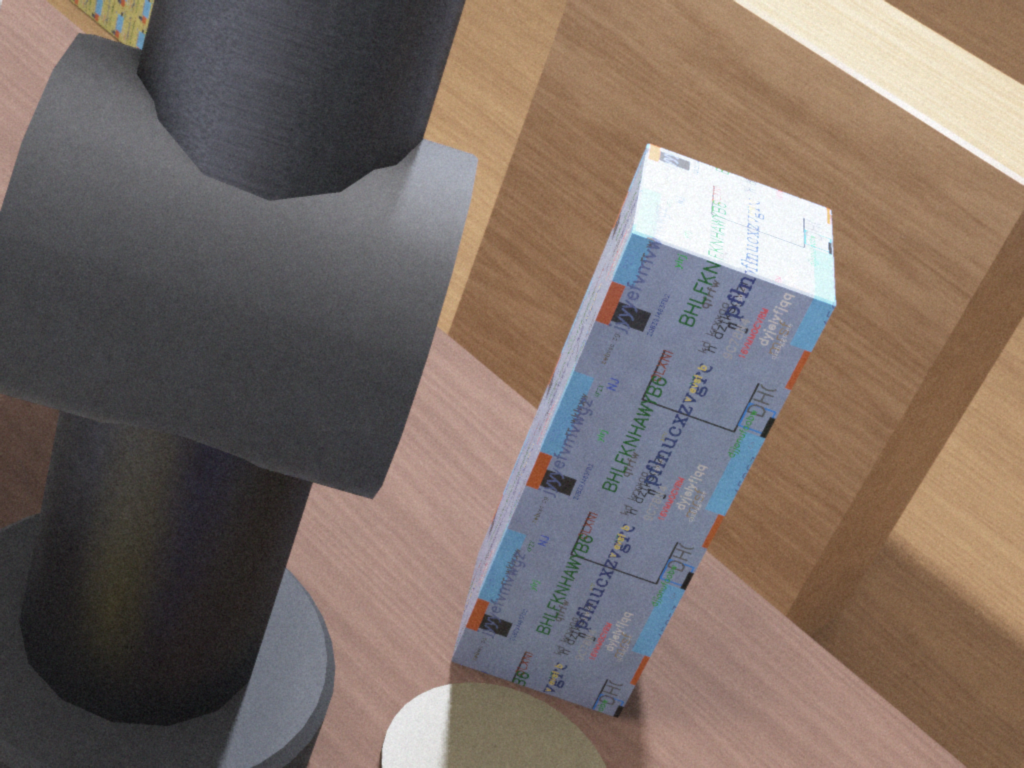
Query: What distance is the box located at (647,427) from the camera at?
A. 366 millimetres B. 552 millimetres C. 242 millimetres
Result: B
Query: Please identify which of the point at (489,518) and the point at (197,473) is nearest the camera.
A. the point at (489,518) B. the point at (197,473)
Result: B
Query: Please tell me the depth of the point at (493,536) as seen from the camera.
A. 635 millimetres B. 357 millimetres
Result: A
